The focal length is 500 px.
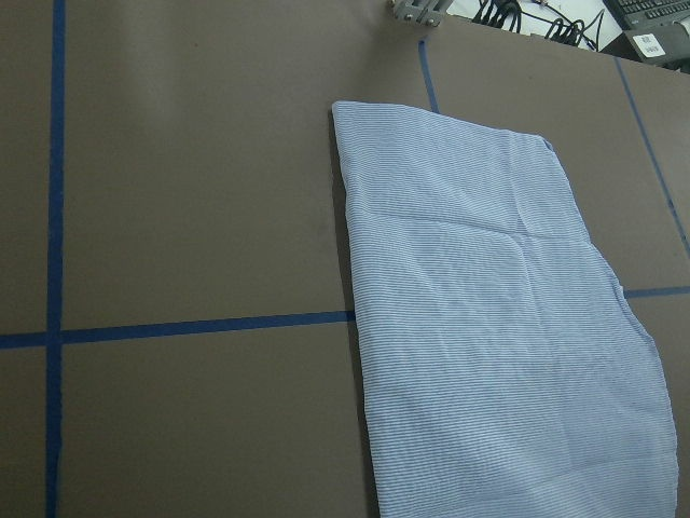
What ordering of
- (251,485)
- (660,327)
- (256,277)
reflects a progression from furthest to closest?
1. (660,327)
2. (256,277)
3. (251,485)

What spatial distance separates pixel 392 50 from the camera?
0.609 m

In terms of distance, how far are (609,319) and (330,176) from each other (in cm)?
37.7

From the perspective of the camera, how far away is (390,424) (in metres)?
0.439

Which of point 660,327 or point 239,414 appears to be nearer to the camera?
point 239,414

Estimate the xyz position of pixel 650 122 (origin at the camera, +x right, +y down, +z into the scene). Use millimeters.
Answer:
(489, -224, 802)

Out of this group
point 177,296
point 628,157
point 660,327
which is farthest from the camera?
point 628,157

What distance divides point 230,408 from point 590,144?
610mm

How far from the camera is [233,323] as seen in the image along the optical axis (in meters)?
0.416

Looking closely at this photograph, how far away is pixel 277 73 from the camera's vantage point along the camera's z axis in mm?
524

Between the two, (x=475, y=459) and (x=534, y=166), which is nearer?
(x=475, y=459)

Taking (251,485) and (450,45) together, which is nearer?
(251,485)

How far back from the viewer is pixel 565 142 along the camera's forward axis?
2.256 ft

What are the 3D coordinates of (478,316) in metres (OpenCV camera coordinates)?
(0.136, 0.056, 0.516)

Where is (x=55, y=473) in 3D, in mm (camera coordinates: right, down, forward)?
(-193, 141, 332)

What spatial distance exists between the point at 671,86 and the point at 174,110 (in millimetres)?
851

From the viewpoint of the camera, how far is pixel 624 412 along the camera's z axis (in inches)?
21.96

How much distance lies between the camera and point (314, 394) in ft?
1.388

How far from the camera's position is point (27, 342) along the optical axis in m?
0.351

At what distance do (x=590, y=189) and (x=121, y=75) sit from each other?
0.580 m

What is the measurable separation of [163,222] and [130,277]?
54 millimetres

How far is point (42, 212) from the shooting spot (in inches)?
15.13

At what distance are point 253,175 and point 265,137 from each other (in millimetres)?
46
